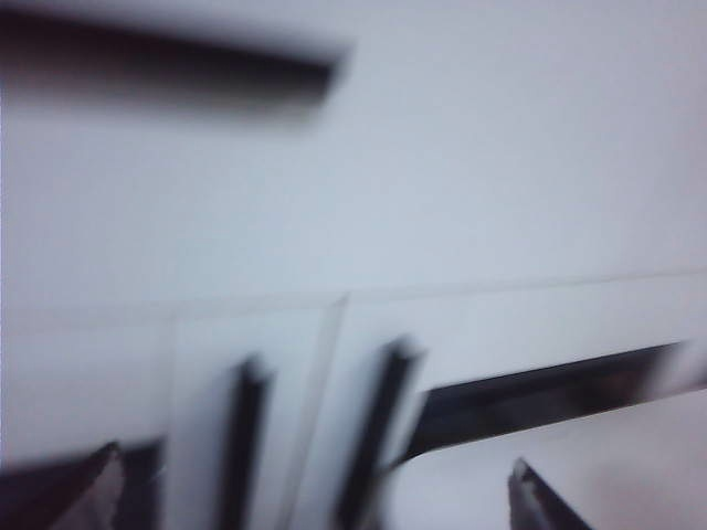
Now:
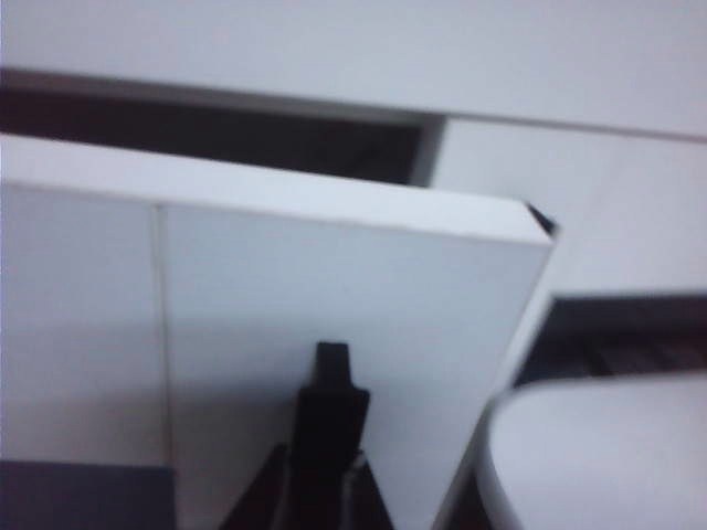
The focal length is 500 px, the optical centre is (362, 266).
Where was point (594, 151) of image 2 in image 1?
[451, 326]
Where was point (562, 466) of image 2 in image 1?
out of view
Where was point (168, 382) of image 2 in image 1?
out of view
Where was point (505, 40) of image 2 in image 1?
[386, 282]
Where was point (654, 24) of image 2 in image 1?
[480, 259]
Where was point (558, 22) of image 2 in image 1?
[419, 269]
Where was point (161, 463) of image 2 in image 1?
out of view
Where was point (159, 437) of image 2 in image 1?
out of view
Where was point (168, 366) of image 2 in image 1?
out of view
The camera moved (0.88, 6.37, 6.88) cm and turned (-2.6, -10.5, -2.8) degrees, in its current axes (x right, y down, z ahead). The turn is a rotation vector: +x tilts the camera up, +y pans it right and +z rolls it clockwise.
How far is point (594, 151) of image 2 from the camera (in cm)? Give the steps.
Match in image 1: (451, 326)
Lens distortion: small
Corrected for the turn = (451, 326) rotated by (2.6, 10.5, 2.8) degrees = (546, 312)
Shift in y = 312 - 151 = 161 px
Pixels from centre = 312 - 266 = 46 px
Depth = (focal length * move down - pixels from centre * move ahead) / shift = (500 * 6.37 - 46 * 6.88) / 161 = (3185 - 316.48) / 161 = 2868.52 / 161 = 17.8 cm
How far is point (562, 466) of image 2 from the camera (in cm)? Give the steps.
Match in image 1: out of view, so can't triangulate
Depth by eye: about 17.3 cm
